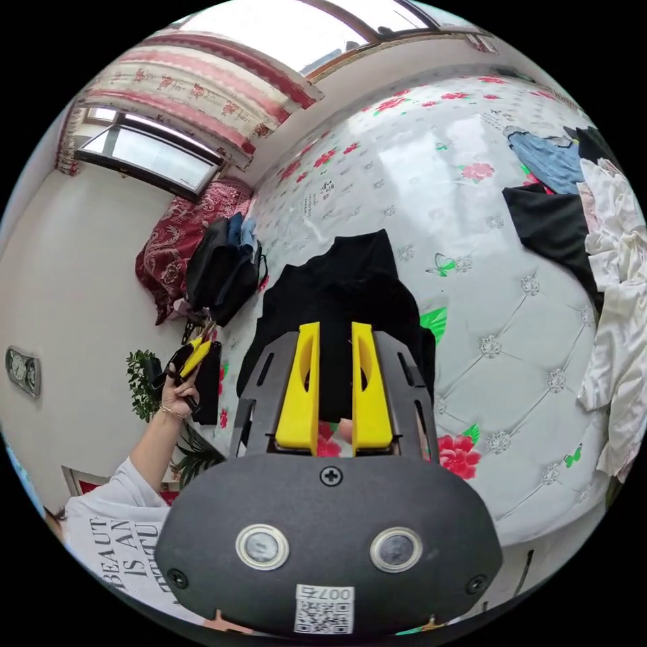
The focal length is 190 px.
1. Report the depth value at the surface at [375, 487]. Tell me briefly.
About 41 mm.
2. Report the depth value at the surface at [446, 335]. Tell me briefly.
About 275 mm.
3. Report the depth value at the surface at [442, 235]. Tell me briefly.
About 314 mm.
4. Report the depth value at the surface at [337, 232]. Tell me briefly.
About 541 mm.
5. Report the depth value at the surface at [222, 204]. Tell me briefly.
About 1379 mm.
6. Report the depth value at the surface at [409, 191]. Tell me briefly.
About 395 mm.
